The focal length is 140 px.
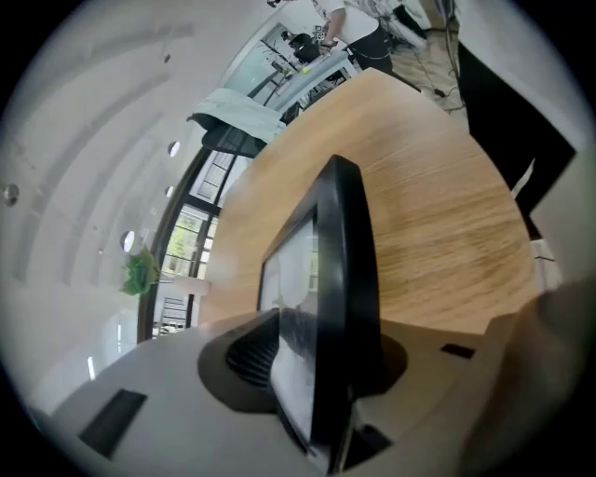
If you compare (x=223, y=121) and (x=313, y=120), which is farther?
(x=223, y=121)

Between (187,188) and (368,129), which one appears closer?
(368,129)

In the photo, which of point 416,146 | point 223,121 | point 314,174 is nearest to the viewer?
point 416,146

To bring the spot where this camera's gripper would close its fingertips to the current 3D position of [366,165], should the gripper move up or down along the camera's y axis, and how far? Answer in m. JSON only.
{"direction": "up", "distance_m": 0.149}

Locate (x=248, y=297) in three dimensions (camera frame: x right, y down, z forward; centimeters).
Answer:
(-10.0, 11.4, 25.6)

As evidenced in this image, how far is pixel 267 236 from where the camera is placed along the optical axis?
0.269m

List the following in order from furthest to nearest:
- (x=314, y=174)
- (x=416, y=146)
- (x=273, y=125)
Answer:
1. (x=273, y=125)
2. (x=314, y=174)
3. (x=416, y=146)

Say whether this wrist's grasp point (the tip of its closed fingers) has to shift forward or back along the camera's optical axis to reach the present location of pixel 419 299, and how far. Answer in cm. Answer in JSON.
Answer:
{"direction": "back", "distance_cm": 2.3}

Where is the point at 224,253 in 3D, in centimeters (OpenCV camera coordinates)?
(-23.7, 4.5, 41.8)

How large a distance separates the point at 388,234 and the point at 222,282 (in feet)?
1.357

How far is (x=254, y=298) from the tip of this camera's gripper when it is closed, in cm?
16.7

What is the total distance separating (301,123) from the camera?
33.7cm

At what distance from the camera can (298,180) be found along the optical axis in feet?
0.831

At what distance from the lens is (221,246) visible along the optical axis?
0.470 metres

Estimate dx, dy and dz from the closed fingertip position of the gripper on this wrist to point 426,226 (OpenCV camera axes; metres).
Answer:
(0.103, -0.065, -0.013)

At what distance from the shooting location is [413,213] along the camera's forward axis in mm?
107

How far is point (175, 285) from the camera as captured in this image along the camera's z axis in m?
0.348

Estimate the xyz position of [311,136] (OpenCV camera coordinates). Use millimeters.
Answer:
(29, -234, 274)

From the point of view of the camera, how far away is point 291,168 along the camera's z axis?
0.940 ft

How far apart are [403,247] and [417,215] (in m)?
0.032

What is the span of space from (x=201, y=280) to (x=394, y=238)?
21.05 inches

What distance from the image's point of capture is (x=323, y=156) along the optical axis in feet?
0.731

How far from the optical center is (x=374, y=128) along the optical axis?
0.159 meters

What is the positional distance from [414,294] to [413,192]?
0.311ft

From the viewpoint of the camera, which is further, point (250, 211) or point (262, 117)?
point (262, 117)

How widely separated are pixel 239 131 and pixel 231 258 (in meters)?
0.696

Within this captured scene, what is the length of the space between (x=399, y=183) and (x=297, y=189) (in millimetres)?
167
